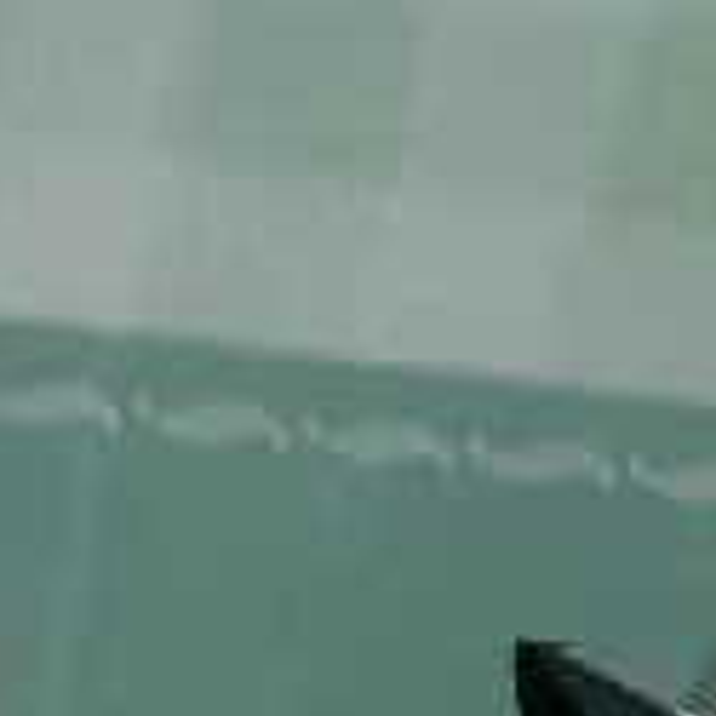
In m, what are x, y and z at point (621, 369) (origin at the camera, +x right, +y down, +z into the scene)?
(0.054, 0.003, 0.290)

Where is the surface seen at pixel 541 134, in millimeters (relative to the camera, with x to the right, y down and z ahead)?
(35, -43, 273)

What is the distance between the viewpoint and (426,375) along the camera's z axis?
28.6 centimetres

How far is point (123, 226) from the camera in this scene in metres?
0.271

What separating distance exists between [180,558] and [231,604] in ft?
0.053

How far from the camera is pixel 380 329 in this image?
282 mm

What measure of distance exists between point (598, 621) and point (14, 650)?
13.1 cm

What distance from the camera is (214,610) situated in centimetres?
30.0

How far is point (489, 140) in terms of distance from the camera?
0.272 m

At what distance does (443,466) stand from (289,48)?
0.092m

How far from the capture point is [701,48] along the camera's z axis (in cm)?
27.0

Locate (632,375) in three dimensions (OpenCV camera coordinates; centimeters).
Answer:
(5.7, 0.4, 29.0)

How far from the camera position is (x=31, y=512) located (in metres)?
0.288

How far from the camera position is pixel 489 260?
280 millimetres

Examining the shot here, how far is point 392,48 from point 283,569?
0.111 metres

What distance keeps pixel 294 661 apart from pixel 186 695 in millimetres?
26

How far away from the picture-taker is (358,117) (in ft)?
0.882

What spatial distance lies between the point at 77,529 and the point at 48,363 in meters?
0.038
